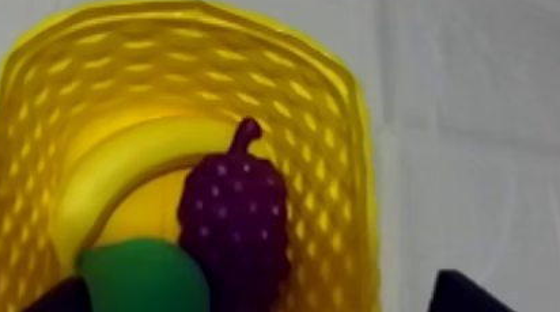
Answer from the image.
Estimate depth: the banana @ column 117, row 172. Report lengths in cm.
27.9 cm
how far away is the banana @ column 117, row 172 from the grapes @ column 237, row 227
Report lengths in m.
0.072 m
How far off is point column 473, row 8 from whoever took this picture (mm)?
447 mm
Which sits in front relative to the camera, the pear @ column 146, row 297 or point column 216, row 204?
the pear @ column 146, row 297
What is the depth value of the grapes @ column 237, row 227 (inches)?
10.8 in
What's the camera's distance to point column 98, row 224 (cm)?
27.6 cm
